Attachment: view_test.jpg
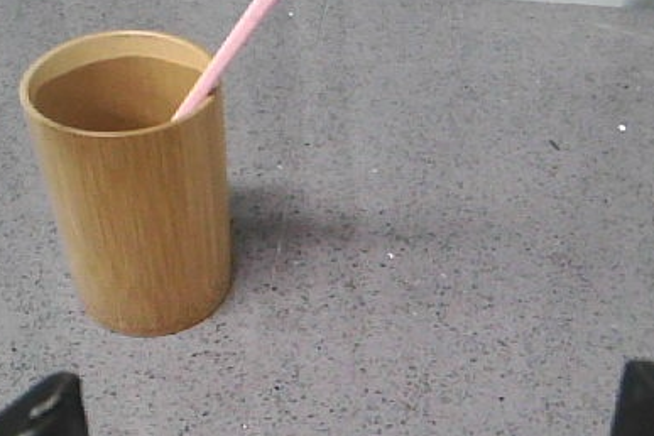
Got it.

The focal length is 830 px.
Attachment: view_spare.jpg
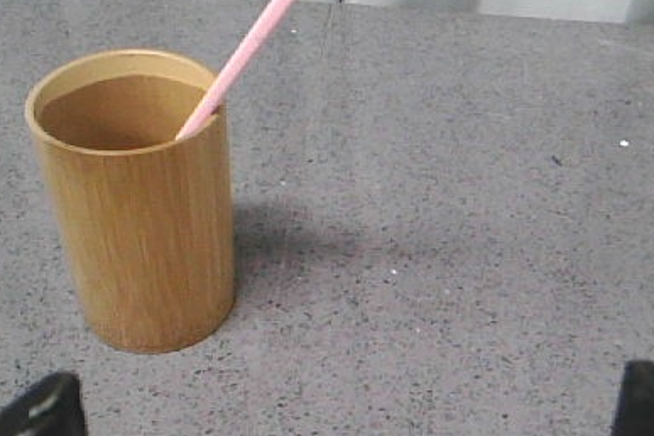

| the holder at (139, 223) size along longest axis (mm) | 147 |
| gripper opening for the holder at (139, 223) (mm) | 76 |
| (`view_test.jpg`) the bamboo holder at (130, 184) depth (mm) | 344 |
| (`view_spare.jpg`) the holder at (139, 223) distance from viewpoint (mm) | 353 |
